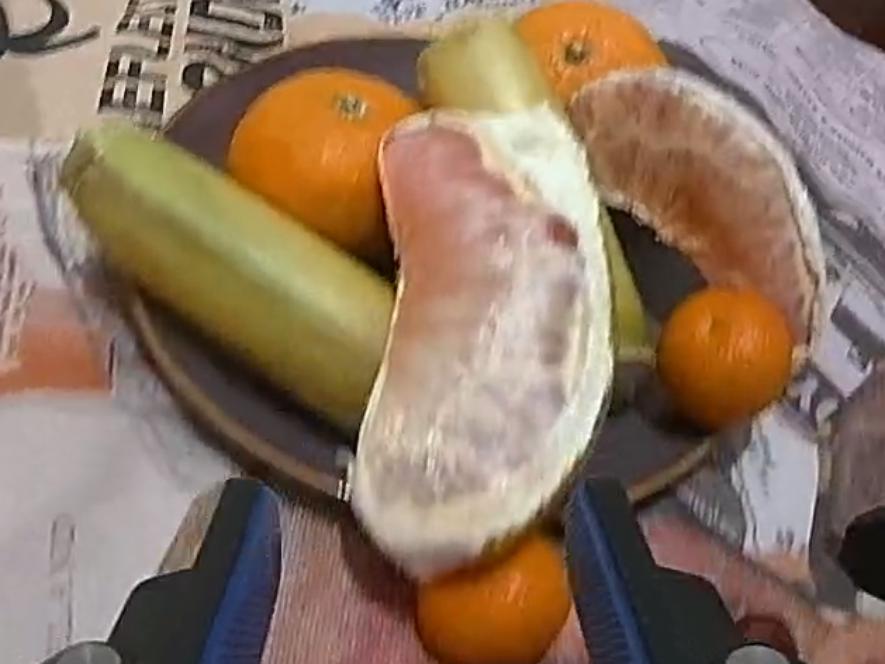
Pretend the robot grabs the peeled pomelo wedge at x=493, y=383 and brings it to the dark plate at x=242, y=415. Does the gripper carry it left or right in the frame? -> left
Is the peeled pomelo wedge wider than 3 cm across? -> yes
